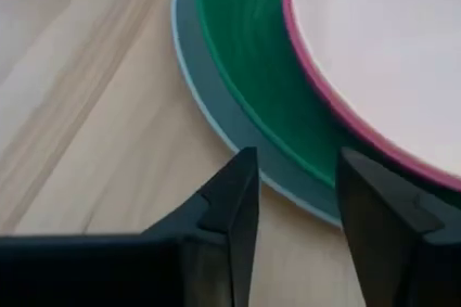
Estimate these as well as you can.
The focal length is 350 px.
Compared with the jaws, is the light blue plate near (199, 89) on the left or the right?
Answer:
Left.
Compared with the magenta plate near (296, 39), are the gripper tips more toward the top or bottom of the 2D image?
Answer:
Bottom.
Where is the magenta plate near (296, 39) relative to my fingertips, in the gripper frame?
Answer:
Right 6 millimetres; up 30 millimetres; forward 67 millimetres.
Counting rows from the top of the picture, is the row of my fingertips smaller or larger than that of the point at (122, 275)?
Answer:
Smaller.
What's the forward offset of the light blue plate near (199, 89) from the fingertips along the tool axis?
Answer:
Approximately 58 millimetres.
